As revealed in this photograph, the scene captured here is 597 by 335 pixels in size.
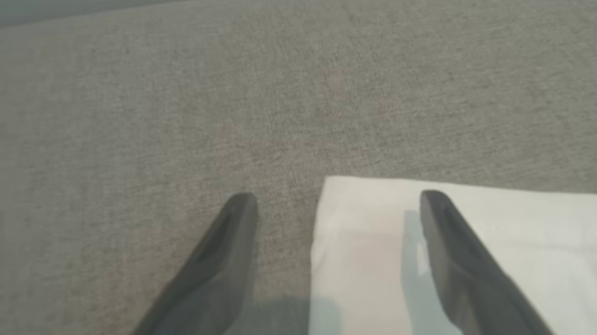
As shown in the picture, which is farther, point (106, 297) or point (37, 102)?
point (37, 102)

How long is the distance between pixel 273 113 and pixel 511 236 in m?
0.08

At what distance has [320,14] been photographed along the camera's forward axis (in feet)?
0.51

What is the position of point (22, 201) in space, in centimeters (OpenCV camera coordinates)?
(-7.3, 0.9, 11.7)

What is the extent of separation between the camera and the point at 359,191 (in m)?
0.12

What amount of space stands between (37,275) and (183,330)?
0.194ft

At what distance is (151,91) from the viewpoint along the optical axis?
0.14 meters

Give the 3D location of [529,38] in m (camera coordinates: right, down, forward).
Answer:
(0.091, -0.051, 0.153)

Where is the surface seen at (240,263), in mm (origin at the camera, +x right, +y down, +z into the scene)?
(-12, 20, 89)

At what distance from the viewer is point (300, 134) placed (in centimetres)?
12.8

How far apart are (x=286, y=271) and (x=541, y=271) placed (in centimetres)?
7.2

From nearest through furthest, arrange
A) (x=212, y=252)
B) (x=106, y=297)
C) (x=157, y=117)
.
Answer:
1. (x=212, y=252)
2. (x=106, y=297)
3. (x=157, y=117)

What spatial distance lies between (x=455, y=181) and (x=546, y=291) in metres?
0.04

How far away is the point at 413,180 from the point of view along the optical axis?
0.12 m

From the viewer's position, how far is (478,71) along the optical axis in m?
0.14

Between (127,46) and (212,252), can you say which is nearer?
(212,252)

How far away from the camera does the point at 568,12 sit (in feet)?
0.53

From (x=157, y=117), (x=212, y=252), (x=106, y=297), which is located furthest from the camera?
(x=157, y=117)

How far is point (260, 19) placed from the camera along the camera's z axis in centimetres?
15.3

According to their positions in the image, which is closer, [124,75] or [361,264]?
[361,264]

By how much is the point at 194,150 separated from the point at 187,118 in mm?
12

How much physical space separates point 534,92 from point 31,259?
16.2 cm

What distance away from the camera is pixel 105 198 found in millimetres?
118
